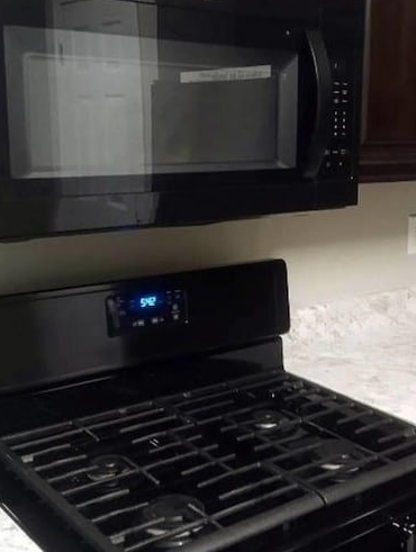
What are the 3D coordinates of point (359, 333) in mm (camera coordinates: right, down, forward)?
(391, 148, 1925)

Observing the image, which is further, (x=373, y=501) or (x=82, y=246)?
(x=82, y=246)

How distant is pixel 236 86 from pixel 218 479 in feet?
2.03

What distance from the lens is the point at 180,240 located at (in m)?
1.64

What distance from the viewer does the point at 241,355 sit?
1.59m

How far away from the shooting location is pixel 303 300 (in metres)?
1.88

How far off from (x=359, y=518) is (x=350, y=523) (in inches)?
0.8

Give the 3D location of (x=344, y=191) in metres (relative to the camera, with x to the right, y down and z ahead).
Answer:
(0.25, -0.15, 1.35)

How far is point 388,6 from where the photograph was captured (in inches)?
57.3

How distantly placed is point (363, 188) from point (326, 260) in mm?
221

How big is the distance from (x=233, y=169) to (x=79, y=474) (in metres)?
0.53

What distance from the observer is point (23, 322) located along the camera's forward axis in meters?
1.33

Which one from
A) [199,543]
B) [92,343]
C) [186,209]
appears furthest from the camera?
[92,343]

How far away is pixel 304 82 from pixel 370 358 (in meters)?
0.75

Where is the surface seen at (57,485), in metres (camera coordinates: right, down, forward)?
(-0.22, 0.31, 1.14)

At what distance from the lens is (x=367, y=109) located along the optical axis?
148cm

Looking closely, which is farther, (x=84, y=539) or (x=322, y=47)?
(x=322, y=47)

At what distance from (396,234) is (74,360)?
1027 mm

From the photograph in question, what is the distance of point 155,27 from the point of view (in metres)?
1.10

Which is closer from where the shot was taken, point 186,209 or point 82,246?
point 186,209

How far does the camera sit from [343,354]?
178cm

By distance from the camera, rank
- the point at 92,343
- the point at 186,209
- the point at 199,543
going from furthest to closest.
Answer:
the point at 92,343 → the point at 186,209 → the point at 199,543

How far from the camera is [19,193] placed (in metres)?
1.03
